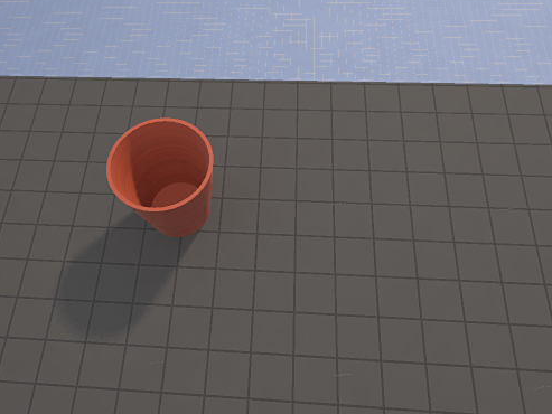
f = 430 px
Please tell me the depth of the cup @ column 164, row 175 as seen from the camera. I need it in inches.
15.6 inches.
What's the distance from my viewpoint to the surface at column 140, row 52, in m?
1.356 meters.
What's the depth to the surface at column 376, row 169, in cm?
42.8 centimeters.
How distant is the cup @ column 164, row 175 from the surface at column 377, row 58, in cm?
112.6 centimeters.
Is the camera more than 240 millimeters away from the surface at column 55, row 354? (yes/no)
Yes.
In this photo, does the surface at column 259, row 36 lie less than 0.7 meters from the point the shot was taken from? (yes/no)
No.
